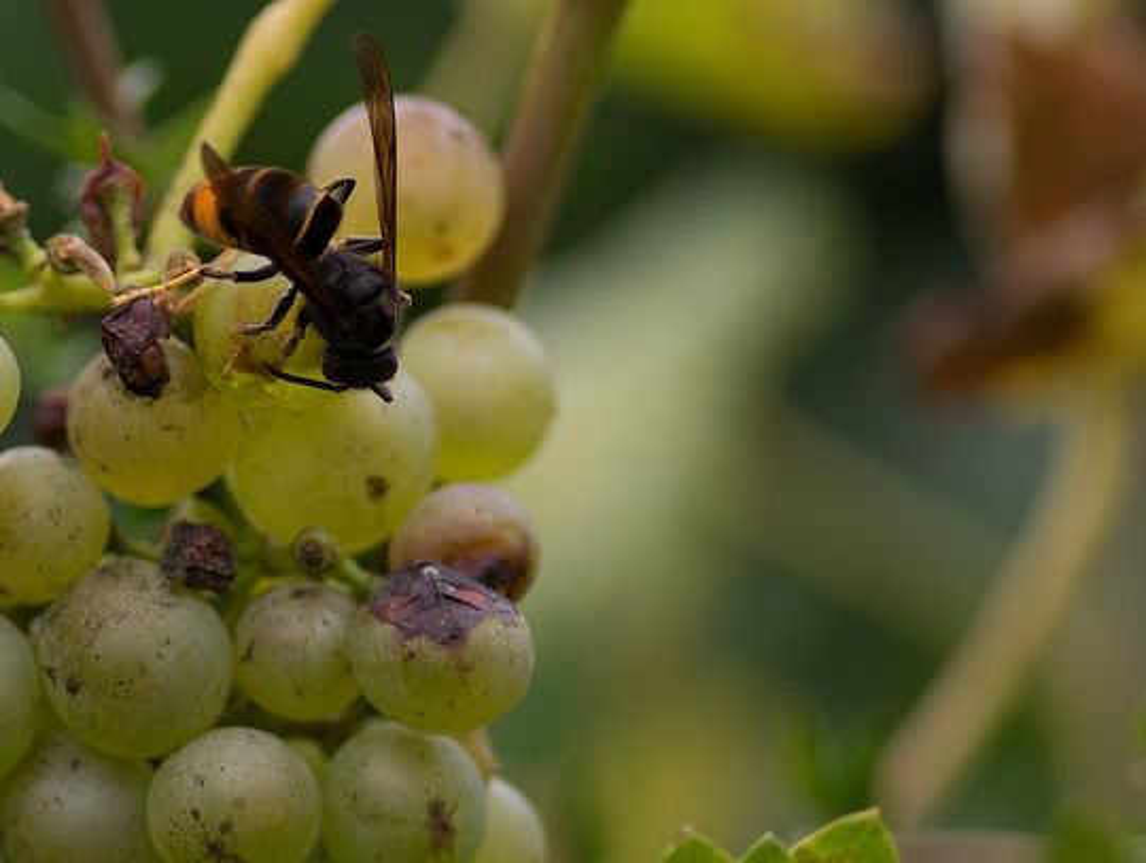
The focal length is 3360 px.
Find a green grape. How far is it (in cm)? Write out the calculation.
Pixel: (336, 465)
Edge pixels: (234, 492), (436, 437)
Size in pixels = sqrt((436 - 234)^2 + (492 - 437)^2) = 209 px
Actual size ≈ 1.4 cm
Distance from the camera = focal length * actual size / size in pixels = 3360 * 1.4 / 209 = 22.5 cm
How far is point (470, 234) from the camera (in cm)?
24.2
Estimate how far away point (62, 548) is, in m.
0.22
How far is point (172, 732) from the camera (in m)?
0.21
